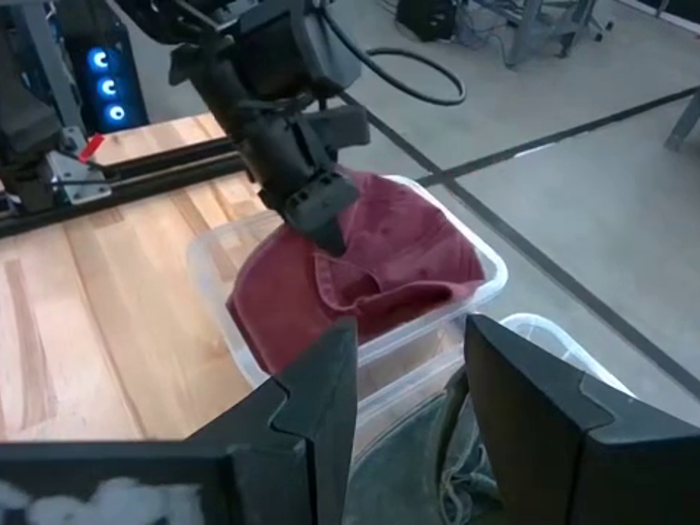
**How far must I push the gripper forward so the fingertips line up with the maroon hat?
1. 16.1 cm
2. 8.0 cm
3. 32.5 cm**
3. 32.5 cm

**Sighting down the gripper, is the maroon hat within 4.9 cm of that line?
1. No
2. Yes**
1. No

